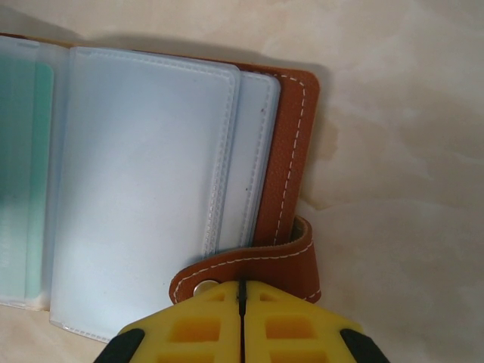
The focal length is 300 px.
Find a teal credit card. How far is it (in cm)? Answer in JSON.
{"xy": [26, 79], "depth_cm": 9.5}
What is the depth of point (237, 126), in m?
0.080
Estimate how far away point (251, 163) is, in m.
0.080
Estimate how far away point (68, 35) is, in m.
0.104
